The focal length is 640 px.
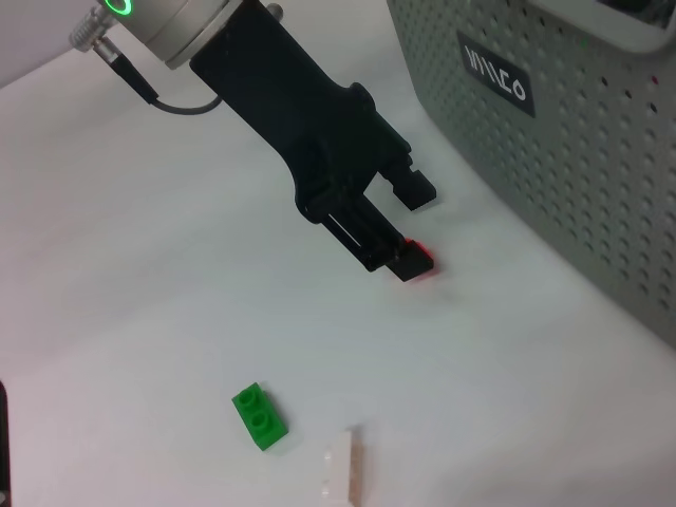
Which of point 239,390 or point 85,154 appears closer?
point 239,390

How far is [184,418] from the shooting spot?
348 millimetres

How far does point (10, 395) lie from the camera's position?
1.330ft

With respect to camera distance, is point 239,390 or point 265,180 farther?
point 265,180

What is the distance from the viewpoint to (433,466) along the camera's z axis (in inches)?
11.22

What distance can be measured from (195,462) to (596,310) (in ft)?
0.69

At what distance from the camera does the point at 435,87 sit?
37.1 cm

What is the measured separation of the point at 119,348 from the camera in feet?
1.31

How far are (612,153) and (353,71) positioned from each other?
30.6 cm

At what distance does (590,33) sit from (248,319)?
0.823 feet

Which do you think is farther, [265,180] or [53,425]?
[265,180]

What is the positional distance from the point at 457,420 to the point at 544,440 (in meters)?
0.04

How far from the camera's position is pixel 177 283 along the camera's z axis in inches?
16.42

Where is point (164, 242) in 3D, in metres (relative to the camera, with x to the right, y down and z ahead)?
(-0.126, -0.010, 0.447)

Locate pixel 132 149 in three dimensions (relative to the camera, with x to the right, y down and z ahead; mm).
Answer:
(-177, -90, 537)

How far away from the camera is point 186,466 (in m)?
0.33

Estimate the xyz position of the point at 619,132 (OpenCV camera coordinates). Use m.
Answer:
(0.091, -0.041, 0.214)

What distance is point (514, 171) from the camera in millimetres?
315

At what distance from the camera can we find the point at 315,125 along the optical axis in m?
0.28

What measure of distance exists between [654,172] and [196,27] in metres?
0.17

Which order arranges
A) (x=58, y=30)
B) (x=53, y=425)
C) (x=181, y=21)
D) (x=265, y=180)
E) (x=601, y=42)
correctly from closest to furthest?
1. (x=601, y=42)
2. (x=181, y=21)
3. (x=53, y=425)
4. (x=265, y=180)
5. (x=58, y=30)

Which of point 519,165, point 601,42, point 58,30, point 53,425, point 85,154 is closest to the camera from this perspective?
point 601,42

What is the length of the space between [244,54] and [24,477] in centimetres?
26.7
